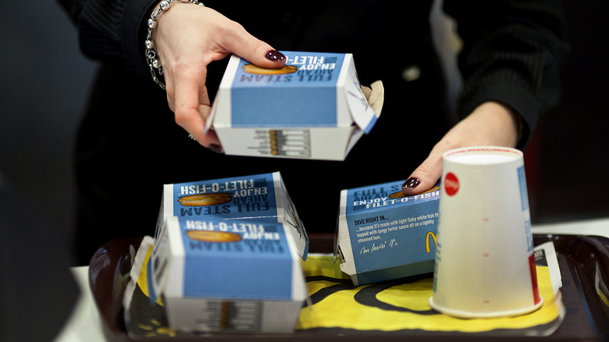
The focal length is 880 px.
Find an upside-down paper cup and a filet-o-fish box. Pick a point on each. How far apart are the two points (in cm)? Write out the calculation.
Upside-down paper cup: at (484, 236), depth ≈ 65.5 cm
Filet-o-fish box: at (294, 108), depth ≈ 66.4 cm
Offset in the image plane ≈ 17.0 cm
Depth offset = 66.4 - 65.5 = 0.9 cm
Distance = √(offset in the image plane² + depth offset²) = √(17.0² + 0.9²) = 17.0 cm
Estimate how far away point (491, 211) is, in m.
0.65
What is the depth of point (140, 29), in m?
0.78
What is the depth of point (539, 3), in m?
0.97
